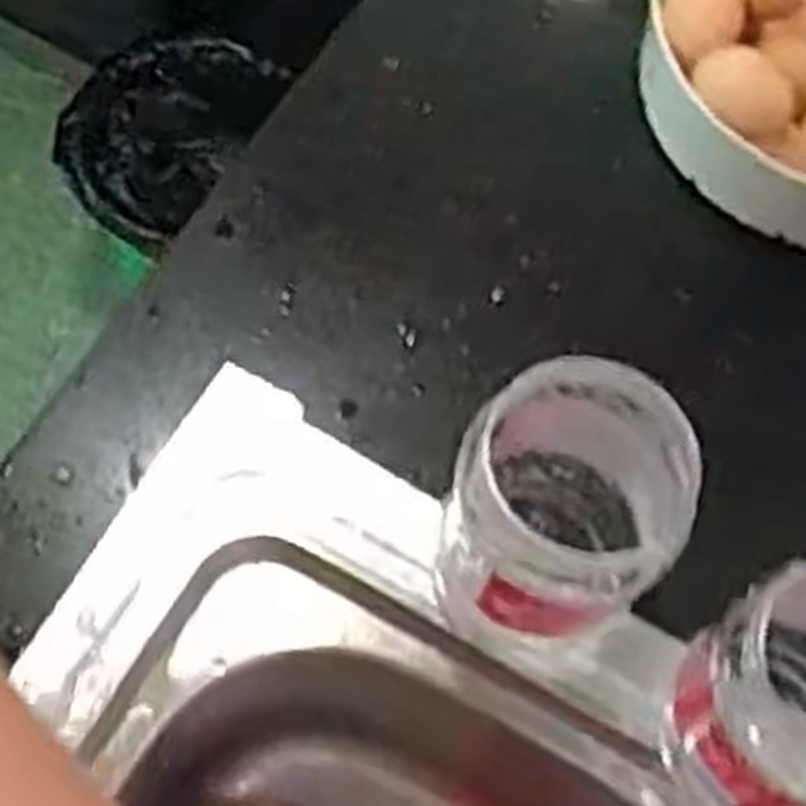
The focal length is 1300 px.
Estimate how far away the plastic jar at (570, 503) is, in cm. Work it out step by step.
Edges: (568, 356), (568, 647)
Physical size ≈ 12.5 cm
Apparent size = 647 - 356 = 291 px
Distance from the camera = focal length × physical size / apparent size = 1300 × 12.5 / 291 = 55.8 cm
